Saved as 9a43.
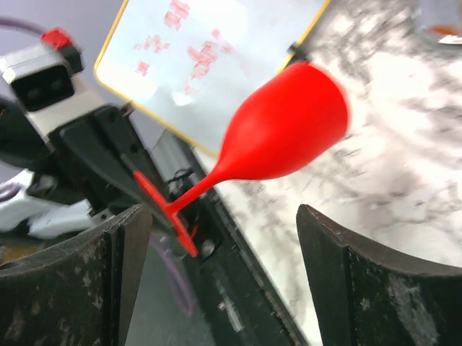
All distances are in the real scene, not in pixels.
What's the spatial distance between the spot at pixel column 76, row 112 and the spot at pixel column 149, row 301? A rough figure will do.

50 cm

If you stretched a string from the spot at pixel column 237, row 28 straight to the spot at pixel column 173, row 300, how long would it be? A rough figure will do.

51 cm

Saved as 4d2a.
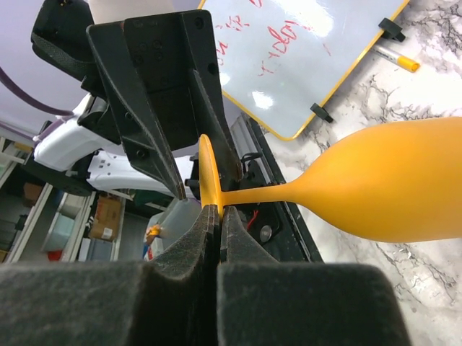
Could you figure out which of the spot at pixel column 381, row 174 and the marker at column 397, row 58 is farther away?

the marker at column 397, row 58

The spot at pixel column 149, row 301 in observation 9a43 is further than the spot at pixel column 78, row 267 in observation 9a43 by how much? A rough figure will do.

53 cm

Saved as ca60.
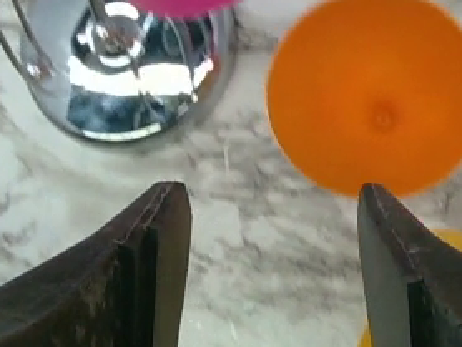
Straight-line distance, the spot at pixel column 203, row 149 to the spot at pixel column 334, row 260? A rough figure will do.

11 cm

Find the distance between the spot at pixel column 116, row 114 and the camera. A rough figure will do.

43 cm

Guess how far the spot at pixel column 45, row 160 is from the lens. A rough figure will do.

46 cm

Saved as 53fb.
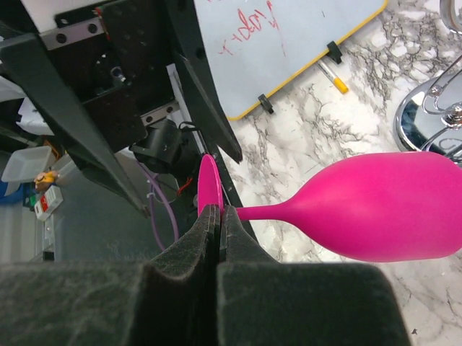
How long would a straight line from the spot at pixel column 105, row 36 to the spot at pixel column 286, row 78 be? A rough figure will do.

39 cm

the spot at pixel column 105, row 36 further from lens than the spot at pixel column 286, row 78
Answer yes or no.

no

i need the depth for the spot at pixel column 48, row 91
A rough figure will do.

16 cm

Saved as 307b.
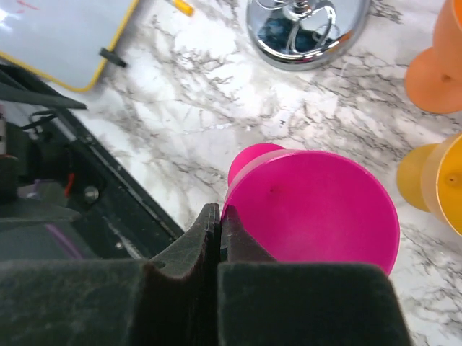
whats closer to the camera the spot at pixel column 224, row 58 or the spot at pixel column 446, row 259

the spot at pixel column 446, row 259

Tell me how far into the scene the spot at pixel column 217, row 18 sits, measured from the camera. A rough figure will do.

40 cm

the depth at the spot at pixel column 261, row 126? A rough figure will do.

38 cm

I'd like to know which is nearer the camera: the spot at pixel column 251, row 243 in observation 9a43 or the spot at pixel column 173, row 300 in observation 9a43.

the spot at pixel column 251, row 243 in observation 9a43

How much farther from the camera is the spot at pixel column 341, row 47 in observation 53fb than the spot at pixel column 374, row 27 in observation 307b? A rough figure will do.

20 cm

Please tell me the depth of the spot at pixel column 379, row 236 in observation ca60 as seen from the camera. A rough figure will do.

11 cm

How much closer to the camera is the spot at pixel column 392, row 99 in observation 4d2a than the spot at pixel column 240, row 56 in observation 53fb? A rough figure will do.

12 cm

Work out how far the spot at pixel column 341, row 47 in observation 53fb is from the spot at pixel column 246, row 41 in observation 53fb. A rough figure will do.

18 cm

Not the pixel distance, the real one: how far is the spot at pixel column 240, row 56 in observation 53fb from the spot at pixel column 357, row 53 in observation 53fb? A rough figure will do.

21 cm

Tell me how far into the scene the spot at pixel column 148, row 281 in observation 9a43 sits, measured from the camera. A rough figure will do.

64 cm

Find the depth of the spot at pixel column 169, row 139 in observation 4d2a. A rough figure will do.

23 cm

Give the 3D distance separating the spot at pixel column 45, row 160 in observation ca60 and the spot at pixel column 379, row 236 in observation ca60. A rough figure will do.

38 cm

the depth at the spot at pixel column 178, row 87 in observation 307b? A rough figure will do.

42 cm

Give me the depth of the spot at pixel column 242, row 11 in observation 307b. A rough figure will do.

38 cm

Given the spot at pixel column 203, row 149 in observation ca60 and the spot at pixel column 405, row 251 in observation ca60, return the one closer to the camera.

the spot at pixel column 405, row 251 in observation ca60

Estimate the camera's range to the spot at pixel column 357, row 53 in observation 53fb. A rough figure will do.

50 cm

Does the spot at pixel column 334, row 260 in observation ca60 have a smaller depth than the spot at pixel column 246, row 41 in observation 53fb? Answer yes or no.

yes

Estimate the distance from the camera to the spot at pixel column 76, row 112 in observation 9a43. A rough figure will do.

24 cm

